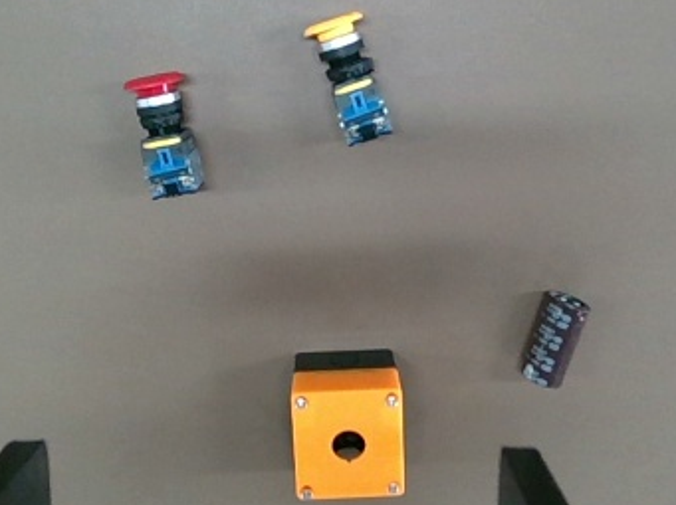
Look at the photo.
Which side of the red-capped button @ column 163, row 135 would you tap to send it away from the middle of the picture, left or right?
Answer: right
Asked which side of the red-capped button @ column 163, row 135 the dark capacitor is on, which answer would be a lie, right or left?
Answer: left
Is it wrong to say the yellow-capped button @ column 351, row 80 isn't to the left of the dark capacitor?
Answer: yes
Turn the image a quarter turn anticlockwise: which of the yellow-capped button @ column 351, row 80 or the dark capacitor is then nearer the left-hand edge?
Answer: the yellow-capped button
